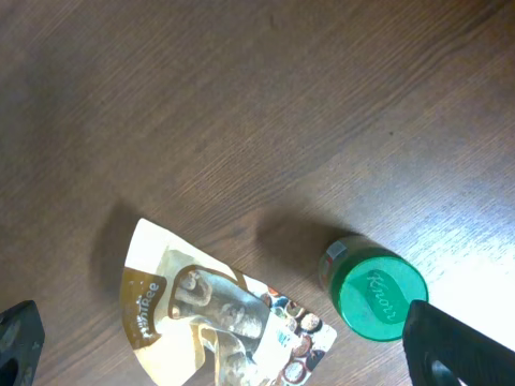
Someone faces the lens and wants the snack pouch. Starting from the green-lidded jar, which way should they reach, their left or right?
Options: left | right
Answer:
right
Suppose the arm on whichever side of the frame is closer handles the green-lidded jar. Is that the left-side arm?
Options: yes | no
Answer:
no
